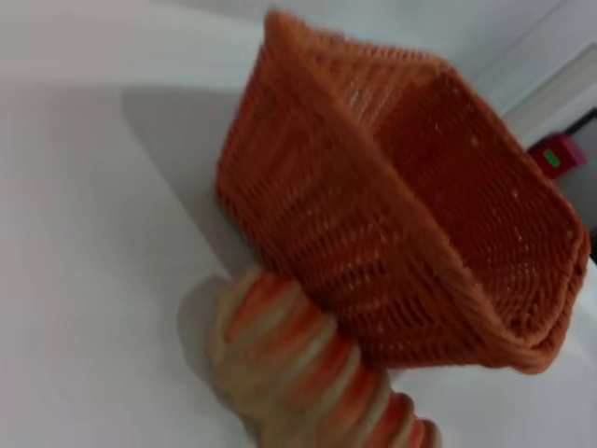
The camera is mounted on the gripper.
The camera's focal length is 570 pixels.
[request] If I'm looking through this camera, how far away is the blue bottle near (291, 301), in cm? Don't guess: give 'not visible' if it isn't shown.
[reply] not visible
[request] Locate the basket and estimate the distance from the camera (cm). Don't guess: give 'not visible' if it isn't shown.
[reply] (410, 216), 23.4 cm
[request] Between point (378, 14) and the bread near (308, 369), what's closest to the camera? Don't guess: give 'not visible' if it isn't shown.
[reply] the bread near (308, 369)
